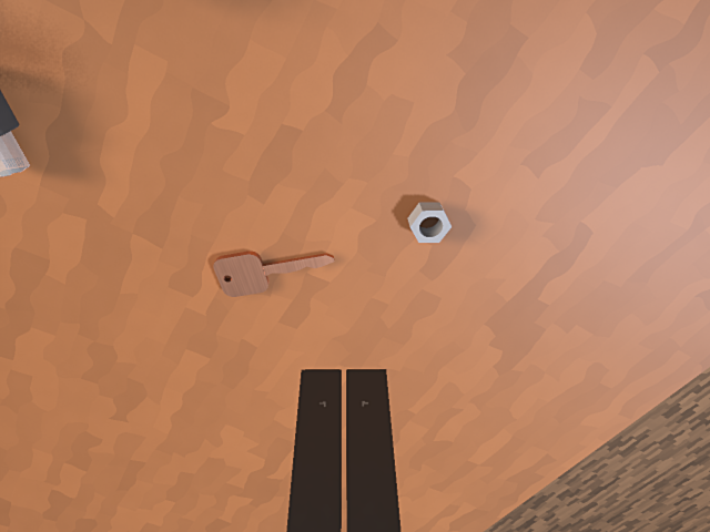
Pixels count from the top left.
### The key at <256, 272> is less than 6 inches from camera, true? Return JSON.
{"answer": false}

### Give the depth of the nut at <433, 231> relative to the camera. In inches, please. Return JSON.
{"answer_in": 8.4}

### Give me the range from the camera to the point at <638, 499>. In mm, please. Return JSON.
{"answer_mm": 1718}

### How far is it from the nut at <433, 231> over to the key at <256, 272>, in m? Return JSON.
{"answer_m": 0.085}

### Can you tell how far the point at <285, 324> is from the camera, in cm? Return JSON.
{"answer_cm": 24.6}

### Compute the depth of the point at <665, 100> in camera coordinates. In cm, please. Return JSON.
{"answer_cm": 18.9}

